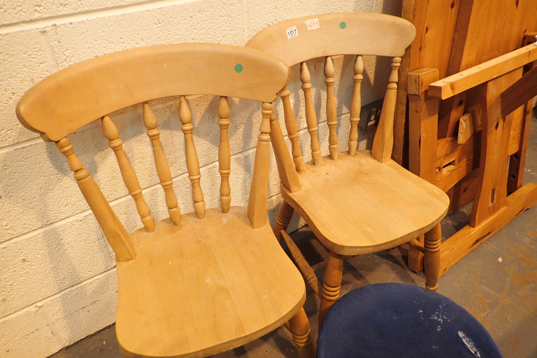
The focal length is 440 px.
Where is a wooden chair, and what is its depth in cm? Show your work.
Pixel: (351, 176)
Endpoints: (328, 15), (336, 298)
Span in the image = √((336 − 328)² + (298 − 15)²) = 283 px
True span ≈ 67.0 cm
Distance from the camera = focal length × true span ÷ span in the image = 440 × 67.0 ÷ 283 = 104.2 cm
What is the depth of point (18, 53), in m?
0.793
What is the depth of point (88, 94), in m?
0.788
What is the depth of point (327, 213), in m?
0.988
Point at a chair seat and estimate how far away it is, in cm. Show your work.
Pixel: (365, 203)
Endpoints: (283, 195), (445, 211)
Span in the image = √((445 − 283)² + (211 − 195)²) = 163 px
True span ≈ 37.6 cm
Distance from the camera = focal length × true span ÷ span in the image = 440 × 37.6 ÷ 163 = 101.5 cm
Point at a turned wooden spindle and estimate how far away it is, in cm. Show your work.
Pixel: (260, 172)
Endpoints: (255, 227), (267, 102)
Span in the image = √((267 − 255)² + (227 − 102)²) = 126 px
True span ≈ 26.8 cm
Distance from the camera = focal length × true span ÷ span in the image = 440 × 26.8 ÷ 126 = 93.6 cm
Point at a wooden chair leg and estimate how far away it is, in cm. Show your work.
Pixel: (331, 284)
Endpoints: (319, 328), (338, 254)
Span in the image = √((338 − 319)² + (328 − 254)²) = 76 px
True span ≈ 17.3 cm
Distance from the camera = focal length × true span ÷ span in the image = 440 × 17.3 ÷ 76 = 100.2 cm
